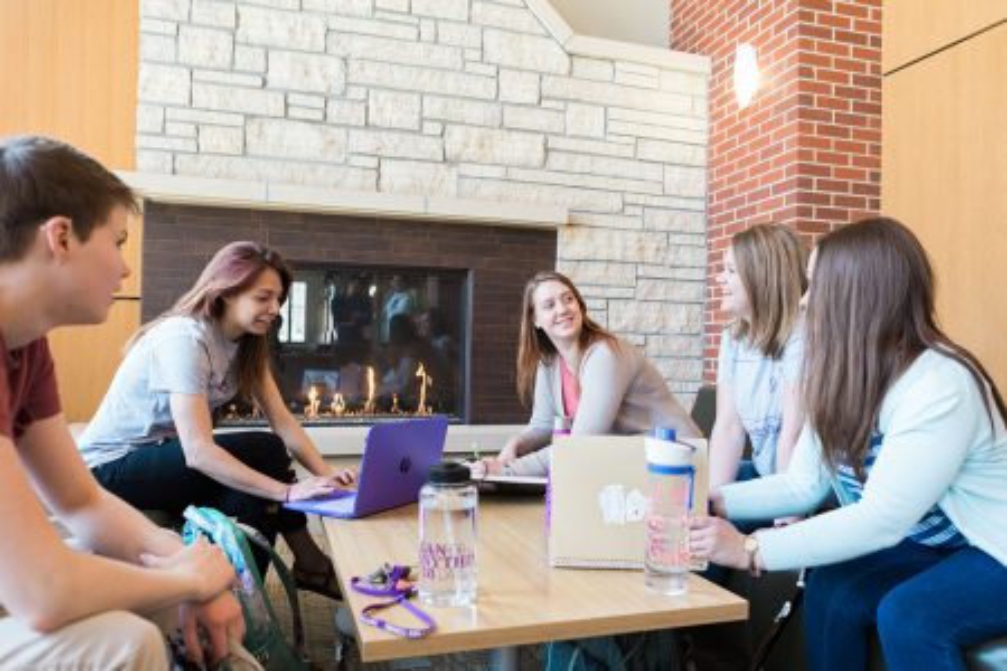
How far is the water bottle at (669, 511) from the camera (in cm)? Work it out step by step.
Edges: (669, 428), (669, 594)
Actual span ≈ 24.7 cm
Apparent span = 594 - 428 = 166 px
Focal length ≈ 730 px
Depth = focal length · actual span / apparent span = 730 · 24.7 / 166 = 108.6 cm
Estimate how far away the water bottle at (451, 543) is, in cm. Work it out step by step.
Edges: (449, 461), (447, 606)
Actual span ≈ 20.5 cm
Apparent span = √((449 - 447)² + (606 - 461)²) = 145 px
Depth = focal length · actual span / apparent span = 730 · 20.5 / 145 = 103.2 cm
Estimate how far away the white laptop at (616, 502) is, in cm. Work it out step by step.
Edges: (547, 504), (707, 504)
Actual span ≈ 25.3 cm
Apparent span = 707 - 547 = 160 px
Depth = focal length · actual span / apparent span = 730 · 25.3 / 160 = 115.4 cm
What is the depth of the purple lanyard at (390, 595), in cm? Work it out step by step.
Edges: (385, 564), (417, 639)
Actual span ≈ 11.3 cm
Apparent span = √((417 - 385)² + (639 - 564)²) = 82 px
Depth = focal length · actual span / apparent span = 730 · 11.3 / 82 = 100.6 cm
